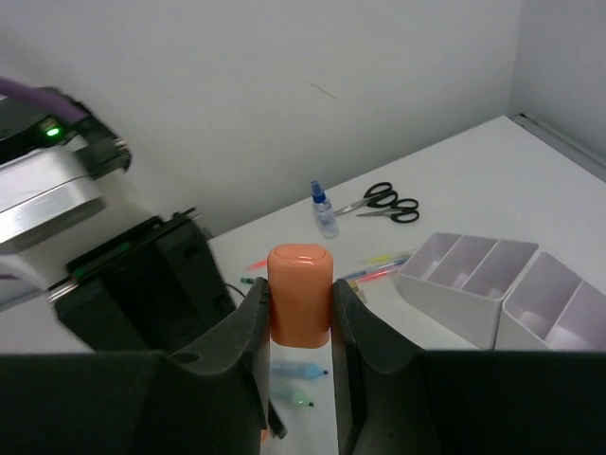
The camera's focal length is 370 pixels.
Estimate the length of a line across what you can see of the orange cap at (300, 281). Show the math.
Actual size ~ 3.9 cm
Edge pixels: (300, 245), (300, 347)
Apparent size = 347 - 245 = 102 px
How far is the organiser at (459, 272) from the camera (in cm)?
50.8
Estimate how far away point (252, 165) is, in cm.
80.4
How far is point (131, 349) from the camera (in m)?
0.178
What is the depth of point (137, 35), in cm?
59.1
